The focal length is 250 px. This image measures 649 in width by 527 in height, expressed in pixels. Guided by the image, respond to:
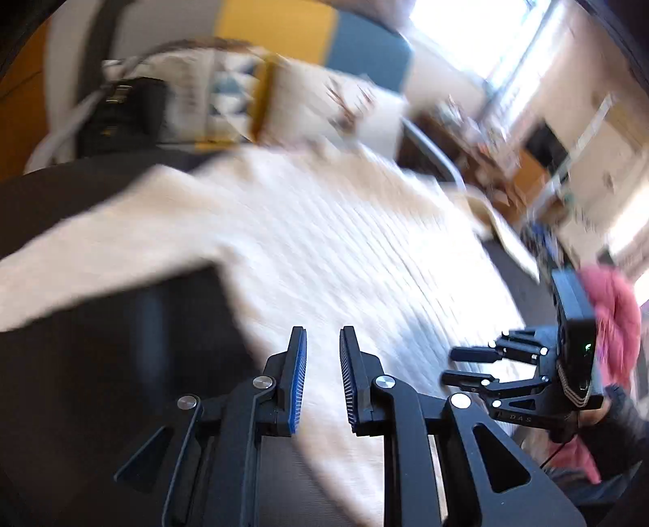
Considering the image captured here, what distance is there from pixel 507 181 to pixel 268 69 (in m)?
1.299

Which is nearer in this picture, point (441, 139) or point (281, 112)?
point (281, 112)

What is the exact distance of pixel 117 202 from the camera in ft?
0.676

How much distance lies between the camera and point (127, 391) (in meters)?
0.133

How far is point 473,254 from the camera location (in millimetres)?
380

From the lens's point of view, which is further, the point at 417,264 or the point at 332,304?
the point at 417,264

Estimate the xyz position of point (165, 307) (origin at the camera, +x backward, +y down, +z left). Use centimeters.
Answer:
(-18.7, 3.3, 13.6)

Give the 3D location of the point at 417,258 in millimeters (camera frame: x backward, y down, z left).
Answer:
(-314, -16, -130)

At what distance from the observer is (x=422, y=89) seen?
101.9 cm

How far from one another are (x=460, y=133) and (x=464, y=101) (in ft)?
1.004

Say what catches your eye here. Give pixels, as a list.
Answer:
- dark table (102, 365)
- pink garment (613, 324)
- bag (118, 118)

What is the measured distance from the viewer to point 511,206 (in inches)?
64.39

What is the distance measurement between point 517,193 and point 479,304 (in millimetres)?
2061

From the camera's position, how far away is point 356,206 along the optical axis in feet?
1.073

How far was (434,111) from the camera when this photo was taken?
3.489 ft

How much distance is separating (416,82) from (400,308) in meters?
1.345

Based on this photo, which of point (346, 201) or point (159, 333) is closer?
point (159, 333)

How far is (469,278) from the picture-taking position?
33.7 cm
